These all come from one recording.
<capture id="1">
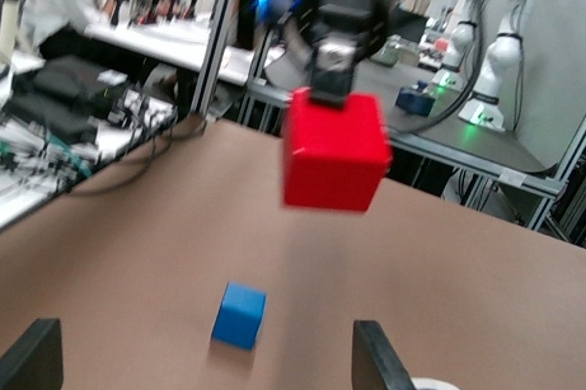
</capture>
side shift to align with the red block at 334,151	right by 3 inches
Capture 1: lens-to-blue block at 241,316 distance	22 inches
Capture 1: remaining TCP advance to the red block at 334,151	7 inches
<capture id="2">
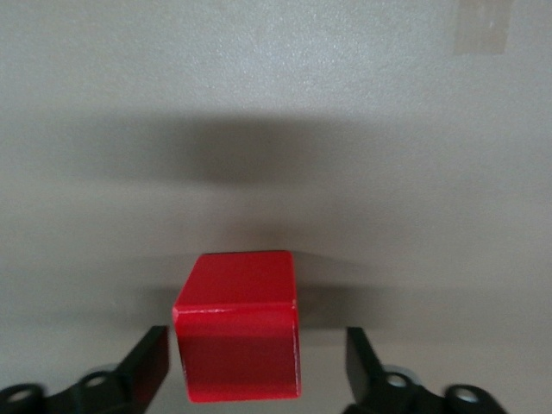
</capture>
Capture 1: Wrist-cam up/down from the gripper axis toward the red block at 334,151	up
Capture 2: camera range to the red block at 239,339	5 inches
